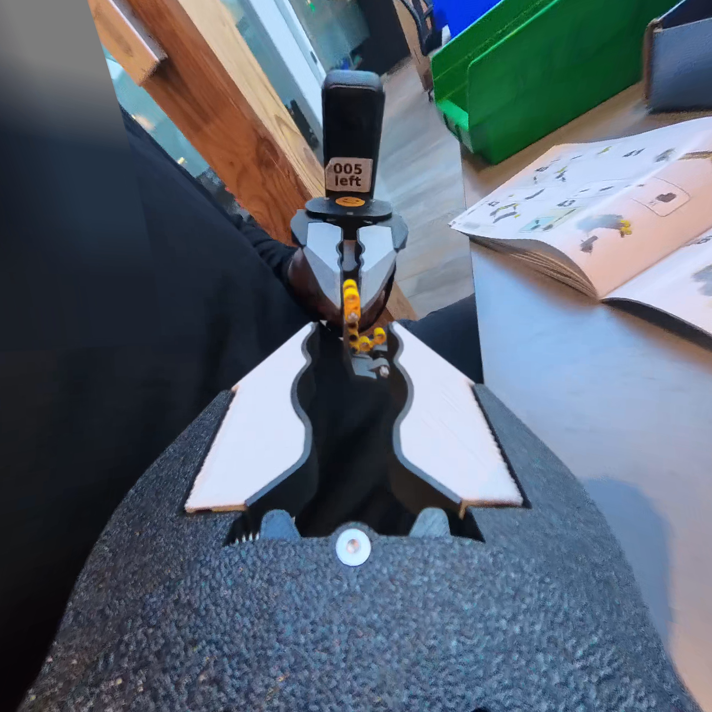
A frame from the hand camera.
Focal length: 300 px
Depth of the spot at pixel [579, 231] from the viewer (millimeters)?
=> 186 mm, roughly.
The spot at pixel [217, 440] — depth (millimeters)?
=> It's roughly 76 mm from the lens.
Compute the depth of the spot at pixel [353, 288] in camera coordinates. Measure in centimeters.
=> Somewhere near 15.8 cm.
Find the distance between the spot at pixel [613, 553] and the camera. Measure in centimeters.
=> Roughly 5.5 cm.
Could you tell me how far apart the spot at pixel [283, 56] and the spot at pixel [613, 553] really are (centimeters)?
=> roughly 490.0 cm
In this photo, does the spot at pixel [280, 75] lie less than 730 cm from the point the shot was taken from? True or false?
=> true
